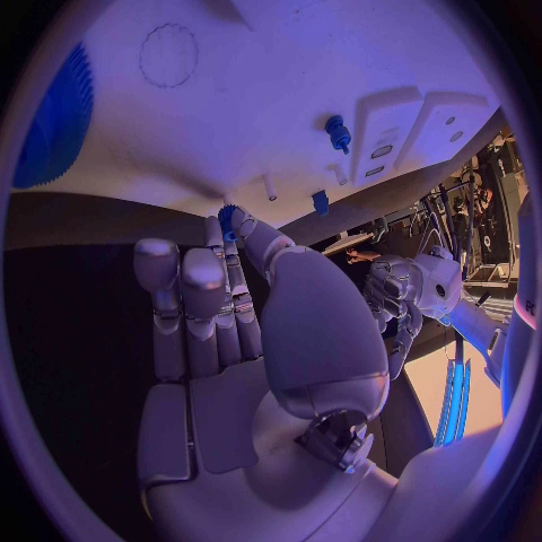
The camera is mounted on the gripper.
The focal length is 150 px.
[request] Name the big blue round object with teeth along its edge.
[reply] A large blue gear
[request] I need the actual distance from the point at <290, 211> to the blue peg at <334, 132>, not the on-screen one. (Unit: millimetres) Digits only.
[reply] 141
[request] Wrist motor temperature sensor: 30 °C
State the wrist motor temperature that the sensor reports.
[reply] The wrist motor temperature is 30 °C.
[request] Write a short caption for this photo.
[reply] A robot hand holds a small blue gear beside a pale work surface.
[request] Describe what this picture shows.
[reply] A wrist camera view shows a robot hand pinching a small blue gear near a pale surface with white pegs and other blue parts, while a second robot hand is visible to the right.
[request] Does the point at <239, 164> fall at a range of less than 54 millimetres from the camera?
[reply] No
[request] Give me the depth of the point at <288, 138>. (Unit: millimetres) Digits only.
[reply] 89
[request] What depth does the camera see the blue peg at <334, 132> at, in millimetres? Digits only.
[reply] 78
